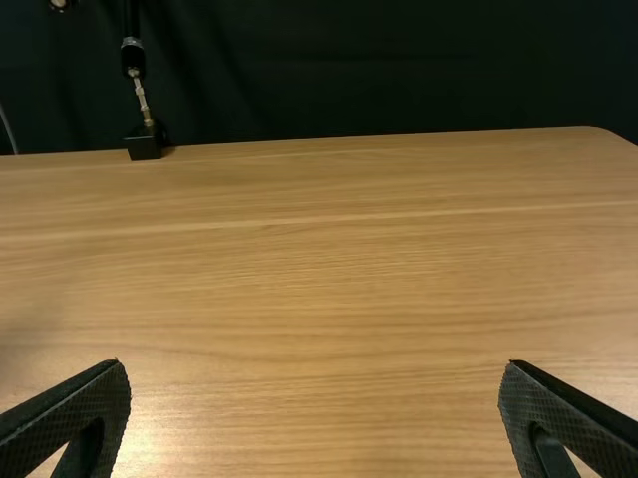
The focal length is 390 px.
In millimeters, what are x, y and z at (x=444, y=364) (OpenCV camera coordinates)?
(90, 85, 264)

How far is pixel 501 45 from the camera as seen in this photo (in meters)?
0.61

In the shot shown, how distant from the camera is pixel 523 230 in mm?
385

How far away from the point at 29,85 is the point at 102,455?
2.617ft

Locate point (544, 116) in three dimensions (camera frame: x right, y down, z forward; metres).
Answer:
(0.405, -0.219, 0.669)

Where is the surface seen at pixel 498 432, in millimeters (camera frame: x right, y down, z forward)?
(109, 113, 224)

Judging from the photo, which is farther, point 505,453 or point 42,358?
point 42,358

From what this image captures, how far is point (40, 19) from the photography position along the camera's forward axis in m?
0.61

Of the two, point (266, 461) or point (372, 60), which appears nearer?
point (266, 461)

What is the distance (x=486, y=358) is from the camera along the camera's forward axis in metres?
0.27

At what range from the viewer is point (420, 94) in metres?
0.66

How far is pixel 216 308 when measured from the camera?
317 millimetres

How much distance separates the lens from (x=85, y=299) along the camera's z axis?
0.33 meters

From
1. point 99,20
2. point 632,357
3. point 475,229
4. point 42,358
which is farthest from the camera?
point 99,20

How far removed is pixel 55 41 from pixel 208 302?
1.927ft

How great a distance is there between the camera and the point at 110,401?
8.8 centimetres

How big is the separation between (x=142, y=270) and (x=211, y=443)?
0.19 m

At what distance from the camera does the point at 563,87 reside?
642 mm

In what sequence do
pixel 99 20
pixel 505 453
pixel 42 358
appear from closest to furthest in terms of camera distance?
pixel 505 453 < pixel 42 358 < pixel 99 20

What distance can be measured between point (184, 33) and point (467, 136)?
481mm

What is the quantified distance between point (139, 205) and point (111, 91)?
33.2 centimetres

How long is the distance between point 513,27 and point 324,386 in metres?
0.63
